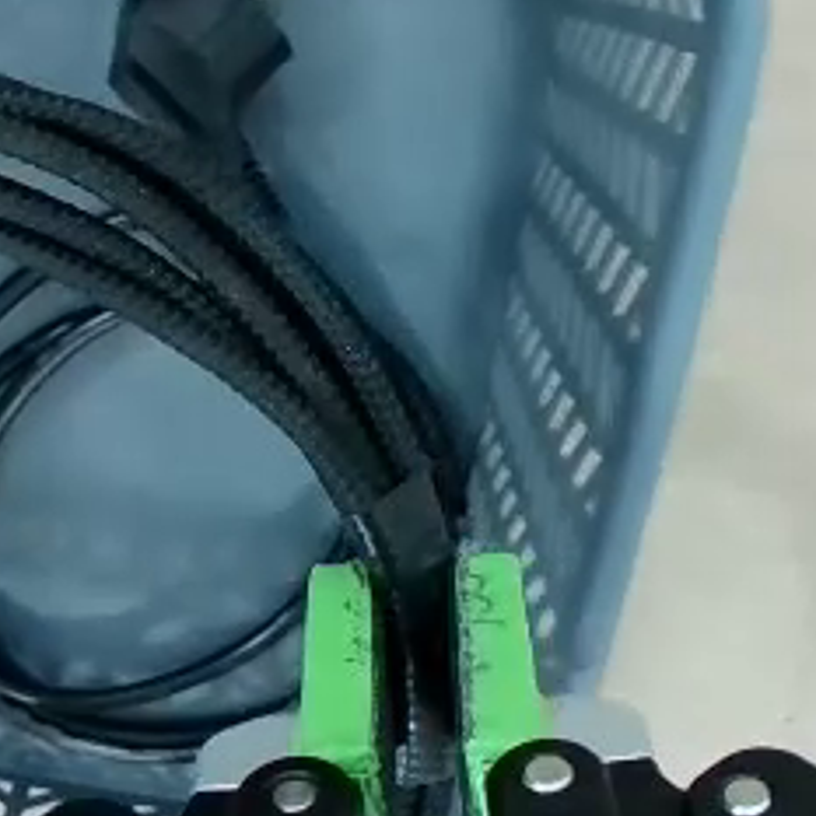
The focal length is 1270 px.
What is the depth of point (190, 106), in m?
0.28
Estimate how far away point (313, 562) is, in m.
0.35
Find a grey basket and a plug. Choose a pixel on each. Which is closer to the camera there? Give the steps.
Grey basket: at (502, 127), depth ≈ 31.7 cm
Plug: at (197, 36), depth ≈ 26.9 cm
Compare the depths: 26.9 < 31.7
Closer to the camera: plug
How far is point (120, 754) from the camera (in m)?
0.36
